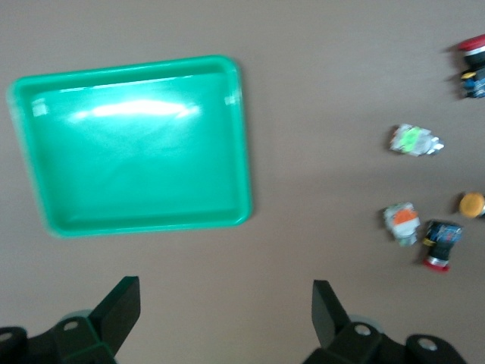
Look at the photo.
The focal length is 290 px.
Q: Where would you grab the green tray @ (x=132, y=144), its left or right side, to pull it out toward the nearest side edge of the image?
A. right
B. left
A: B. left
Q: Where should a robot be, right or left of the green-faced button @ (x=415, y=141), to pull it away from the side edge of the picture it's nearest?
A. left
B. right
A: A. left
